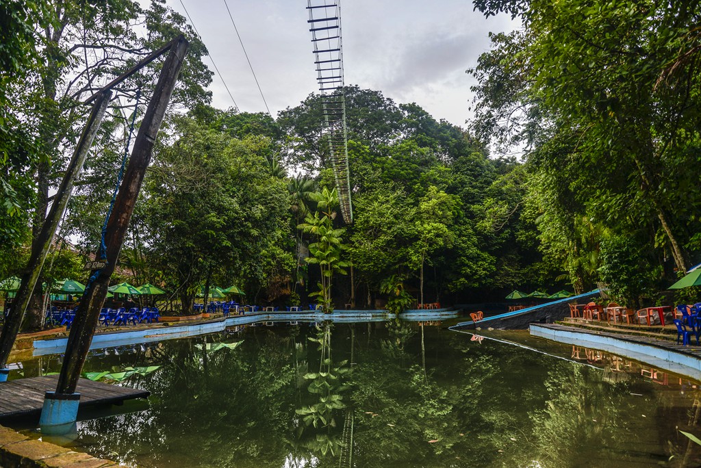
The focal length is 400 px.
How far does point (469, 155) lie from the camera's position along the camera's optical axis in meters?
30.0

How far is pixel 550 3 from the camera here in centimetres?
595

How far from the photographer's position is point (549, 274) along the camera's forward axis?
2406 centimetres

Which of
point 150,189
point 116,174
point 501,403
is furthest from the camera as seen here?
point 150,189

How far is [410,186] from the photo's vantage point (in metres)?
26.6

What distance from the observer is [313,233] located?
25484mm

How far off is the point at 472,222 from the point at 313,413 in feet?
73.8

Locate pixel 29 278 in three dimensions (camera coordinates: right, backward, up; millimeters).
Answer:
(-4341, -5398, -596)

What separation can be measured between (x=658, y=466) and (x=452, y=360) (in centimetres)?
549

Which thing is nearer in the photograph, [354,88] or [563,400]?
[563,400]

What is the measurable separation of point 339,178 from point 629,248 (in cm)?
1030

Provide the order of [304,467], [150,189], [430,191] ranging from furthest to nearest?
[430,191] > [150,189] > [304,467]

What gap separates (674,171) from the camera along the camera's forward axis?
172 inches

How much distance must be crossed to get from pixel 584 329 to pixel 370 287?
1512cm

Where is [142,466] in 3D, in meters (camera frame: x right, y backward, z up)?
(-1.67, -3.21, -1.87)

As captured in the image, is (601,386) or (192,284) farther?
(192,284)

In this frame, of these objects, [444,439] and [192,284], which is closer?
[444,439]

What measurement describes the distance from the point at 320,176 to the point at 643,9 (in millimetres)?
23802

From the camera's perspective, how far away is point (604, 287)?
13.8 m

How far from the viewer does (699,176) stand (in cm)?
414

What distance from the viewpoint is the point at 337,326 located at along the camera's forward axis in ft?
57.2

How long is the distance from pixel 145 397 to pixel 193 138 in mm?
11638

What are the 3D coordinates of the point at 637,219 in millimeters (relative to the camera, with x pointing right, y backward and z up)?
(6803, -9469, 332)
